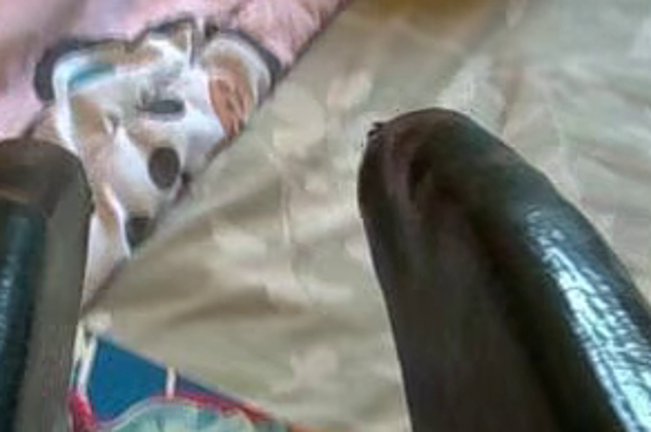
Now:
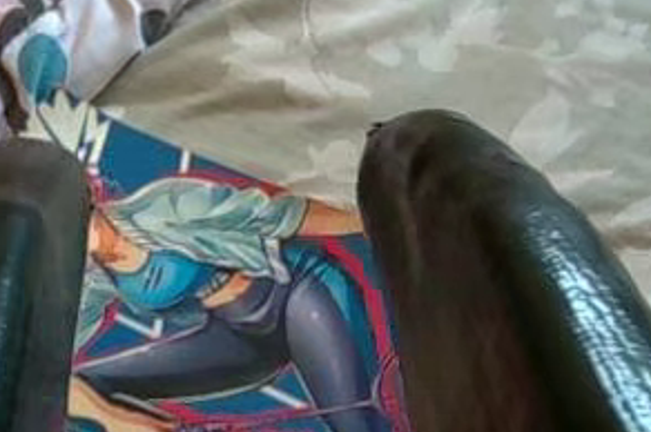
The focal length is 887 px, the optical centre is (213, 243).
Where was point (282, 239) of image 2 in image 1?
out of view
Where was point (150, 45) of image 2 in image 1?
[136, 251]
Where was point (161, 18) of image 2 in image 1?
[145, 224]
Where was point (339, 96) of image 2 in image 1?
[320, 301]
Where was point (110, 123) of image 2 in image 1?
[97, 341]
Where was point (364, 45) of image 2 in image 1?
[343, 243]
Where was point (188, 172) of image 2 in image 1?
[174, 396]
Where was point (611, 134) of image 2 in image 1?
hidden
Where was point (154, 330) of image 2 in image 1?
out of view
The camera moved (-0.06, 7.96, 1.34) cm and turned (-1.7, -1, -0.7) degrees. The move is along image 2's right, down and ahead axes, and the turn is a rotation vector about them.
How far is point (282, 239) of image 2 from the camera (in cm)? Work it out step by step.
In image 1: out of view, so can't triangulate
Depth by eye ~ 33.8 cm
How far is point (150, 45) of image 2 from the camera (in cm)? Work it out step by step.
In image 1: (136, 251)
Lens distortion: small
With the camera's turn undone = (136, 251) rotated by (1.7, 1, 0.7) degrees = (152, 224)
Shift in y = 224 - 45 = 179 px
Pixels from centre = 224 - 243 = -19 px
Depth = (focal length * move down - pixels from centre * move ahead) / shift = (887 * 7.96 - (-19) * 1.34) / 179 = (7060.52 - (-25.46)) / 179 = 7085.98 / 179 = 39.6 cm
